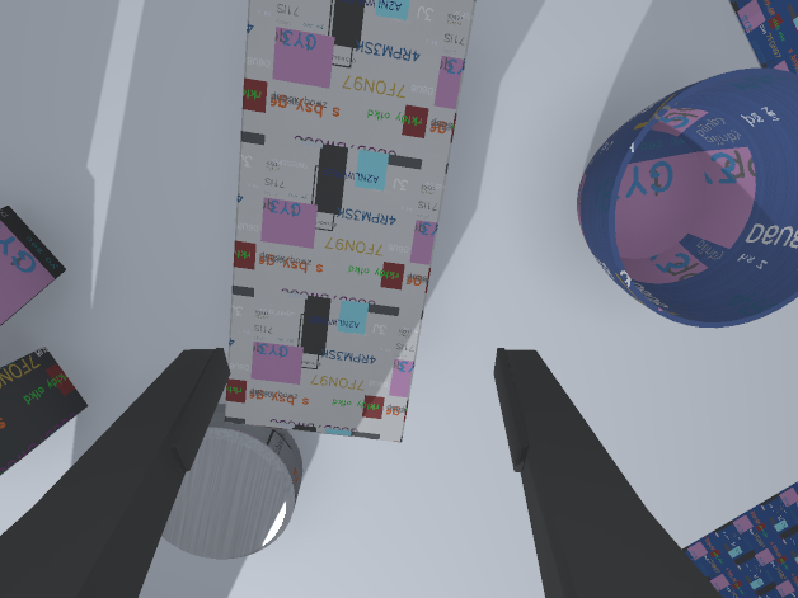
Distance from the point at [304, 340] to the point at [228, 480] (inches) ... 4.9 inches
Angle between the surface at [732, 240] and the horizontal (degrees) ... 75 degrees
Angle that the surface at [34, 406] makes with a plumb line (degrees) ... 0 degrees
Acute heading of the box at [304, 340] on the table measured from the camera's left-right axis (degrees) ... 82 degrees
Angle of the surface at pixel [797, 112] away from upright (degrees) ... 6 degrees
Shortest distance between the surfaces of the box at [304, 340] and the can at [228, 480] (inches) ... 1.6 inches
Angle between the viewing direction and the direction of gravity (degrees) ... 15 degrees
